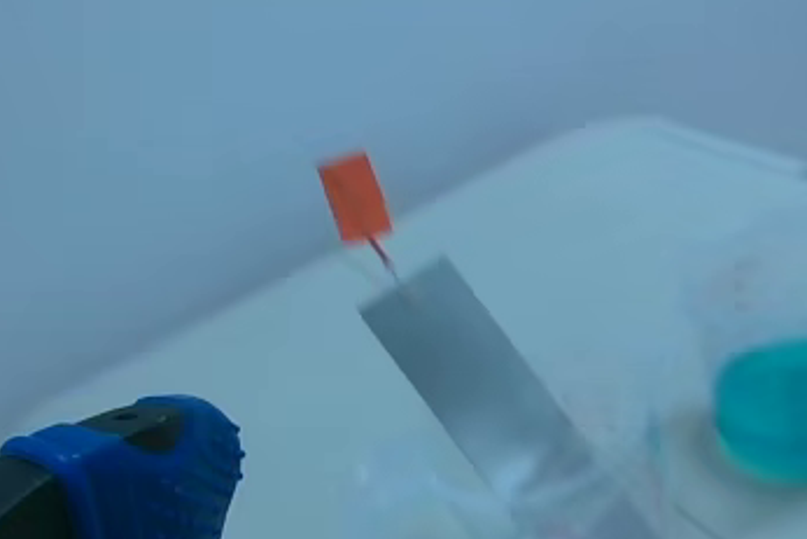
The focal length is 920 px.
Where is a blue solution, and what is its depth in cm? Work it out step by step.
Pixel: (798, 402)
Opposite edges: (802, 339), (802, 484)
Size in pixels = 484 - 339 = 145 px
Actual size: about 6.4 cm
Distance from the camera = focal length * actual size / size in pixels = 920 * 6.4 / 145 = 40.6 cm
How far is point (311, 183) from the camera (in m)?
0.75
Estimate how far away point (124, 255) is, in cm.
69.4
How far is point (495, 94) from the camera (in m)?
0.80
